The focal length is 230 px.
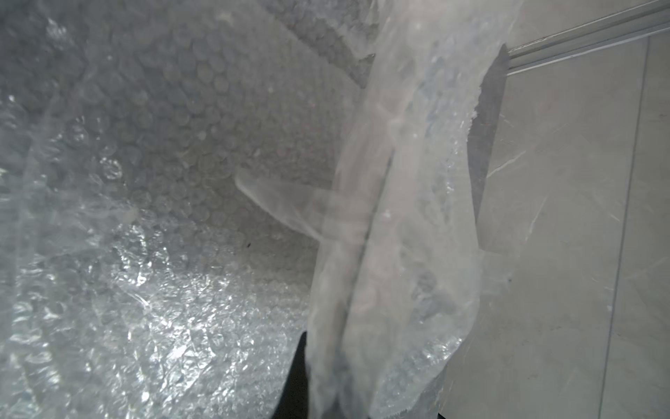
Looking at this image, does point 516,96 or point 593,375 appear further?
point 516,96

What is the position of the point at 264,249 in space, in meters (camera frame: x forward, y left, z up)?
(0.171, 0.044, -0.027)

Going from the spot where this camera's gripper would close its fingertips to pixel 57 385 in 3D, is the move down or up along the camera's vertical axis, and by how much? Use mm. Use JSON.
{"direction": "down", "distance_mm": 27}

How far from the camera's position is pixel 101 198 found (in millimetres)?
114

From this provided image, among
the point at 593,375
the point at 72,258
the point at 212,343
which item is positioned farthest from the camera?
the point at 593,375

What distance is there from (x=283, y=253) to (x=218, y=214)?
5.6 centimetres

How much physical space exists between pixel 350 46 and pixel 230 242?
177mm

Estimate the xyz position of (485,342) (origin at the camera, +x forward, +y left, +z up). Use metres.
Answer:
(0.474, -0.325, -0.250)

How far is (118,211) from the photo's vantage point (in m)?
0.118

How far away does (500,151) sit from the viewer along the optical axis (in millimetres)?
539

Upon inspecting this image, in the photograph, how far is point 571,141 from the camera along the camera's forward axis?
1.508 feet

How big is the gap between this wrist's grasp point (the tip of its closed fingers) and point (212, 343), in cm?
10.0

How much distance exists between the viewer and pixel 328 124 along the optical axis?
0.194 m

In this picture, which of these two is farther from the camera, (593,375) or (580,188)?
(580,188)

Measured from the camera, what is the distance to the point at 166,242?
0.133 m

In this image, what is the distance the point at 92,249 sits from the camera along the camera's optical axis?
0.114 meters

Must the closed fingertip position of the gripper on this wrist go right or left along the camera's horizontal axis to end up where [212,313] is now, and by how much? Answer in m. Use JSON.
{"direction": "left", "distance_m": 0.074}

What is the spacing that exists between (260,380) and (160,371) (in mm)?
71

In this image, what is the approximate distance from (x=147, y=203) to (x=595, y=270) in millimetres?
620

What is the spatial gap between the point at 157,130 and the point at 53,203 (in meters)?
0.052

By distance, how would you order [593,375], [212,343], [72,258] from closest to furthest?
[72,258] → [212,343] → [593,375]

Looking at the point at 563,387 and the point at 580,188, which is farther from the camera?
the point at 580,188

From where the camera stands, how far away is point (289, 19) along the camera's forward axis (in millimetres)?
164

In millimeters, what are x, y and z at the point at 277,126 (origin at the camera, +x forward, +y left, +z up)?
(166, 34, 55)

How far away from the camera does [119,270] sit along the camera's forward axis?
121 millimetres

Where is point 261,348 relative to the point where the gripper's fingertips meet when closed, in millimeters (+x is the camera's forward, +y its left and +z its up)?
(82, 49, -47)

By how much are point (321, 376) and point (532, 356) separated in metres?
0.549
